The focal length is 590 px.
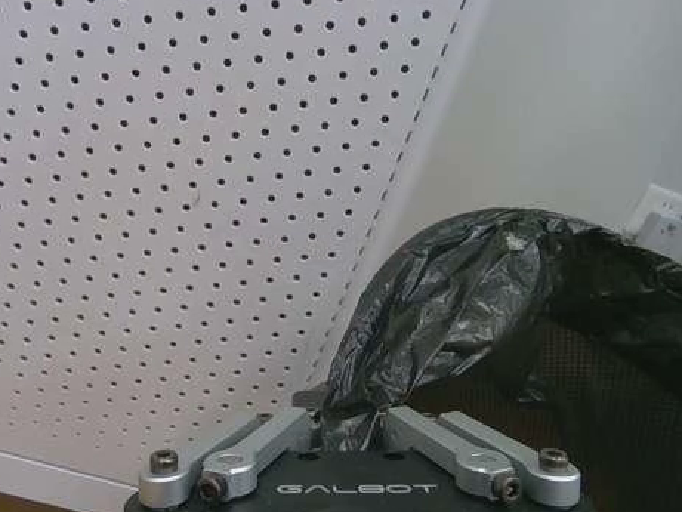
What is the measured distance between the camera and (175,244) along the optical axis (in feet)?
1.28

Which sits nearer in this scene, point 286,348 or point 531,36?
point 286,348

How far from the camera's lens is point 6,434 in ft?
1.46

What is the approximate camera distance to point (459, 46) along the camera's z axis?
0.37 metres

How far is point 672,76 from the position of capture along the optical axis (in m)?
0.88

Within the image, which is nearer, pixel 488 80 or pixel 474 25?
pixel 474 25

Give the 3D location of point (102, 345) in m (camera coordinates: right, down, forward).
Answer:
(-0.175, 0.066, 0.417)

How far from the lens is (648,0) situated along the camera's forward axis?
2.764ft

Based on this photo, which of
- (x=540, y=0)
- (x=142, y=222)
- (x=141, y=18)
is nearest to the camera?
(x=141, y=18)

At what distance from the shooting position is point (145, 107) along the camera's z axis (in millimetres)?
356

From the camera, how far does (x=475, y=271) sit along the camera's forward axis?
0.25m

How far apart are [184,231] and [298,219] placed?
3.04 inches

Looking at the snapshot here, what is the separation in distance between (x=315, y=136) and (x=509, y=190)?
24.97 inches

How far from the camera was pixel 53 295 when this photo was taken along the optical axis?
40.1 centimetres

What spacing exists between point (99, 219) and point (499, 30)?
26.48 inches

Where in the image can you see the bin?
[617, 349]

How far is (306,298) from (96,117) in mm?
181

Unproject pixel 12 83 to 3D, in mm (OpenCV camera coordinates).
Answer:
(-202, -106, 348)
